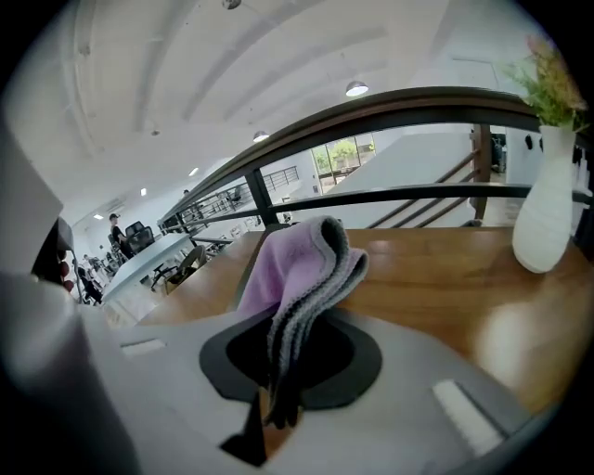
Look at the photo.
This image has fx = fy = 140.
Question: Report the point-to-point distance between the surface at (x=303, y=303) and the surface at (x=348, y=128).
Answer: 0.413 m

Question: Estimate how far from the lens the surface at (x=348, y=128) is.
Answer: 0.301 m

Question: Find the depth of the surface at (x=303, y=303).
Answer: 0.074 m

